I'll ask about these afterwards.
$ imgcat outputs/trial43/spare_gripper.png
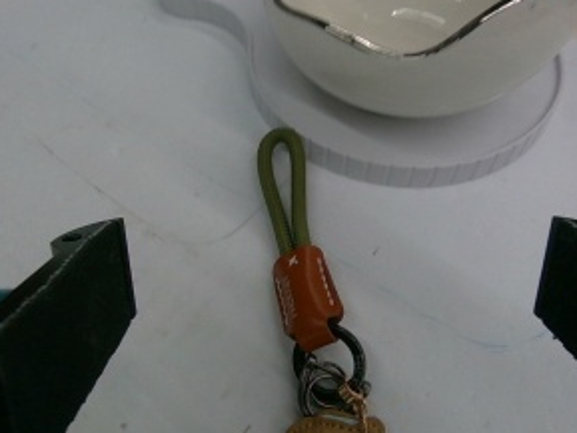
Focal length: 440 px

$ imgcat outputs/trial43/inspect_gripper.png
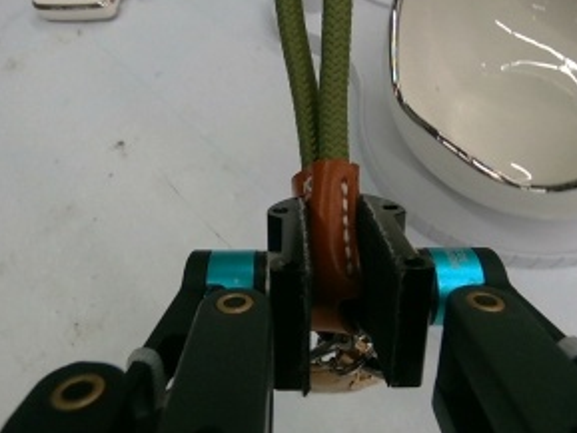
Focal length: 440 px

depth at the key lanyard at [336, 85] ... 9 centimeters
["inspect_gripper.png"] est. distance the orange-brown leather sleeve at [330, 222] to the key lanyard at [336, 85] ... 3 centimeters
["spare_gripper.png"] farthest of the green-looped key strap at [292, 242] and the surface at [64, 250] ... The green-looped key strap at [292, 242]
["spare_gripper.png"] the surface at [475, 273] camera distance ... 18 centimeters
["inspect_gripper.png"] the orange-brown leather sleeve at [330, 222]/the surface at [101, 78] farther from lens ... The surface at [101, 78]
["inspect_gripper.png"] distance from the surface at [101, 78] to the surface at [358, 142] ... 19 centimeters
